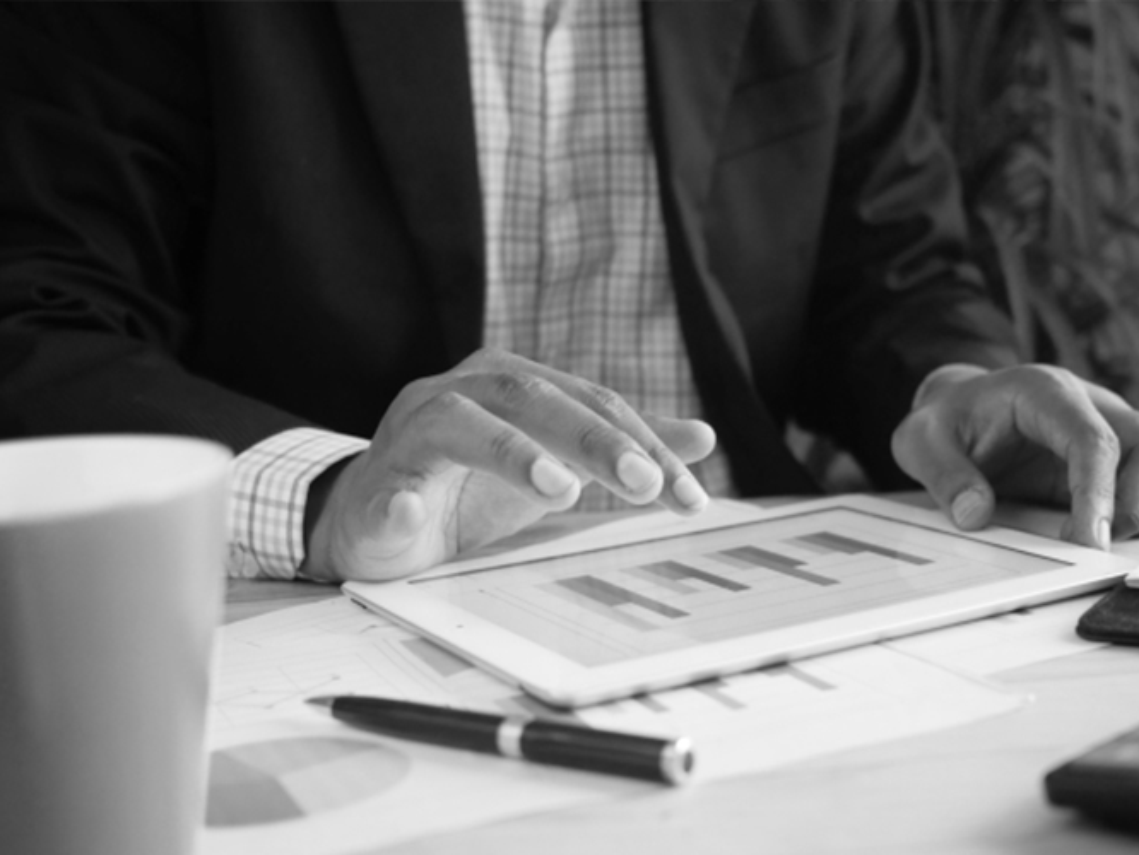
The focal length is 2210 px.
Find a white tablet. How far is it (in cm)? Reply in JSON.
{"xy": [729, 599], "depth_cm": 77.9}
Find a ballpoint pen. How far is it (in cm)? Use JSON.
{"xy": [517, 736], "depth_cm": 63.9}
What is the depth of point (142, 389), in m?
0.966
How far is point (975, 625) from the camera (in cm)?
75.9
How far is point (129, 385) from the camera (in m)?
0.970
